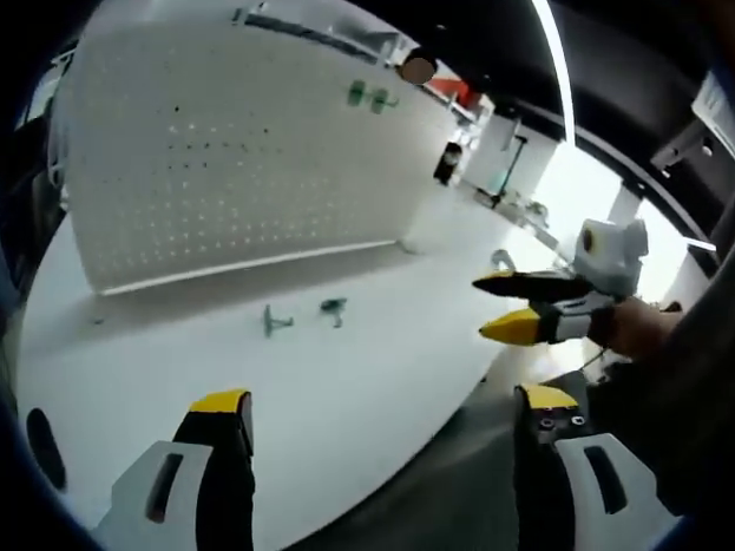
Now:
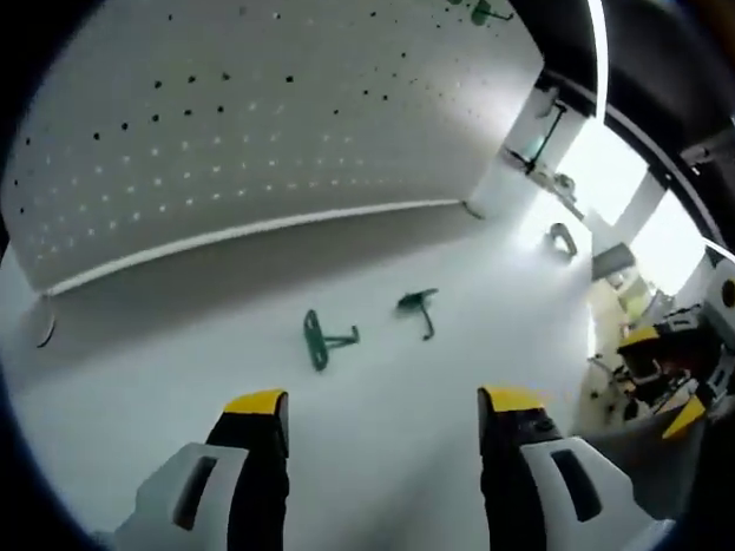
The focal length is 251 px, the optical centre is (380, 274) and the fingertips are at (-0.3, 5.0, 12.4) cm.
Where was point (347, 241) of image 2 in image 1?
[297, 272]
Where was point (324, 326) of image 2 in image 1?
[273, 313]
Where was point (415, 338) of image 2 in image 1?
[329, 326]
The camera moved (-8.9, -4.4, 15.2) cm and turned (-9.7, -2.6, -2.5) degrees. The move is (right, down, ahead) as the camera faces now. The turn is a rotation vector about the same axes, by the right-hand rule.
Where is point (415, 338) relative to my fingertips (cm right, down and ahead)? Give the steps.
Match in image 1: (329, 326)
Lens distortion: small
With the camera's turn undone = (329, 326) rotated by (9.7, 2.6, 2.5) degrees = (340, 281)
Shift in x = 340 − 415 = -75 px
Pixels from centre = 340 − 380 = -40 px
Depth = (focal length × move right − pixels from centre × move ahead) / shift = (251 × (-8.9) − (-40) × 15.2) / (-75) = (-2233.9 − (-608)) / (-75) = -1625.9 / (-75) = 21.7 cm
Right of the camera ≈ 3.2 cm
Down from the camera ≈ 5.6 cm
From the fingertips = (right, down, depth) − fingertips = (3.2, 5.6, 21.7) − (-0.3, 5.0, 12.4) = (3.5, 0.6, 9.3) cm
Would closing now pinch that exact spot? no
